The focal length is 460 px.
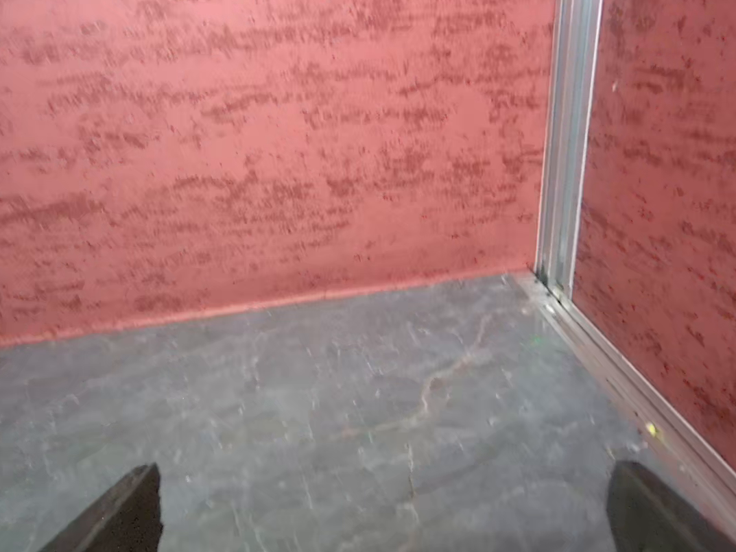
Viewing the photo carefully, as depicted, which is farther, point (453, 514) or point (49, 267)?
point (49, 267)

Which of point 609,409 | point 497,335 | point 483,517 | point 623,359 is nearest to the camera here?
point 483,517

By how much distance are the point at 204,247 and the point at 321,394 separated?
211 mm

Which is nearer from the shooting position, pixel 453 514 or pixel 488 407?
pixel 453 514

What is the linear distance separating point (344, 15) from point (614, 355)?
1.394ft

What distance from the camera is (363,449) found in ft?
1.175

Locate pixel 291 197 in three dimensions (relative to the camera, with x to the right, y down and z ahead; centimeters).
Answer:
(-8.2, -8.1, 49.7)

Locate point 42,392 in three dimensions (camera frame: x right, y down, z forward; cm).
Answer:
(-29.6, 9.7, 43.8)

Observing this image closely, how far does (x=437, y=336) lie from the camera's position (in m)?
0.459

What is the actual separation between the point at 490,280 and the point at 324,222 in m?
0.200

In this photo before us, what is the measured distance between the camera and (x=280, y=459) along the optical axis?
35.7 cm

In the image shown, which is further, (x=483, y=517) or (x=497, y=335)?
(x=497, y=335)

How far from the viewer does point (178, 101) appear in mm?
439

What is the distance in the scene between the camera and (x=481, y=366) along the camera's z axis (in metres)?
0.419

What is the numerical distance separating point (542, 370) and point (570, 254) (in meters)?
0.196

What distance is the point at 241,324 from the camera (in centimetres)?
50.3

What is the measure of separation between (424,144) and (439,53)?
0.088m

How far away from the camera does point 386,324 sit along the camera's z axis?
0.484m

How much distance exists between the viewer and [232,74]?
43.5 centimetres

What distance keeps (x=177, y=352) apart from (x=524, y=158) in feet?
1.380

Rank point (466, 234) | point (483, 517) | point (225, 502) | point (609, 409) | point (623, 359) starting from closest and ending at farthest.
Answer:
point (483, 517) < point (225, 502) < point (609, 409) < point (623, 359) < point (466, 234)

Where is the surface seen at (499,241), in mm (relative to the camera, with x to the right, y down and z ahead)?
(161, -42, 562)

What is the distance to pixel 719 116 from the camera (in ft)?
1.062
